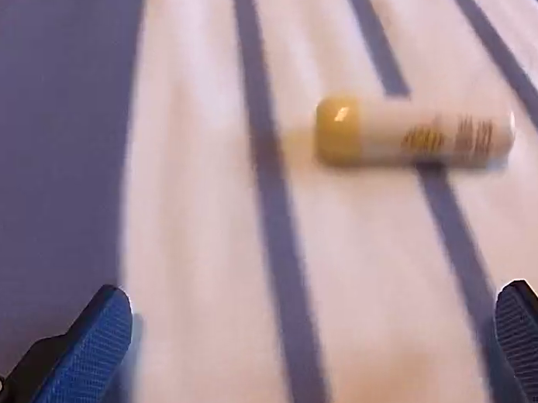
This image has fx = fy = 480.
Estimate the yellow bottle seen at (x=356, y=132)'s real width, not how big it looks in the image. [mm] Just the number.

19

What's the physical length of the yellow bottle seen at (x=356, y=132), in mm? Just the number.

66

Tell me how far into the scene the yellow bottle seen at (x=356, y=132) sits, measured from the camera. [mm] Just the number.

149

